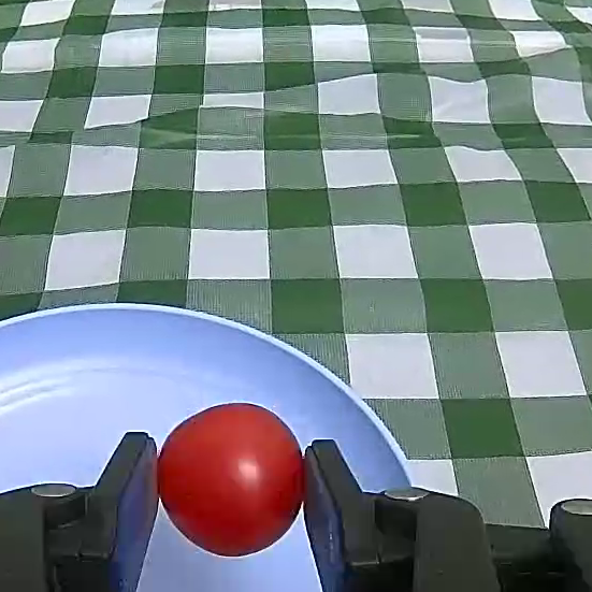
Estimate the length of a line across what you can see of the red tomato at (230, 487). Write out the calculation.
True span: about 2.7 cm
Endpoints: (230, 404), (230, 556)
Span in the image = 556 - 404 = 152 px
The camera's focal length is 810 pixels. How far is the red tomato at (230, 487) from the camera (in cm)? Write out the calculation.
Depth = focal length * true span / span in the image = 810 * 2.7 / 152 = 14.4 cm
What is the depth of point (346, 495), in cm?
11.2
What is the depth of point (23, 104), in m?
0.437
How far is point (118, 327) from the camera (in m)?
0.286
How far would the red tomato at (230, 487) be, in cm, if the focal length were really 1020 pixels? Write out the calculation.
Depth = focal length * true span / span in the image = 1020 * 2.7 / 152 = 18.1 cm
